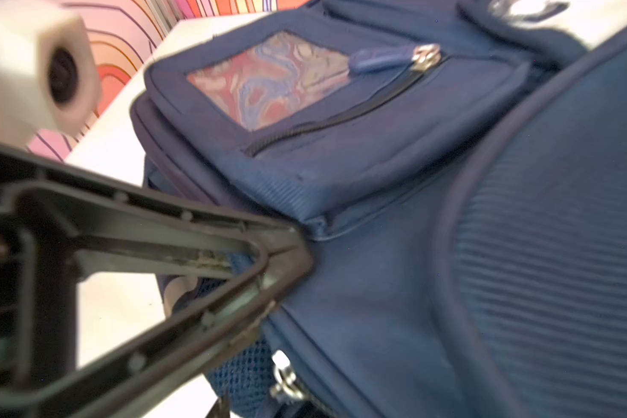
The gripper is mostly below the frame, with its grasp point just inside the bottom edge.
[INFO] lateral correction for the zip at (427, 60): Right
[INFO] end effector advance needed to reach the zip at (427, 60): 86mm
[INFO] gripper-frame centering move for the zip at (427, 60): Right by 58mm, up by 100mm
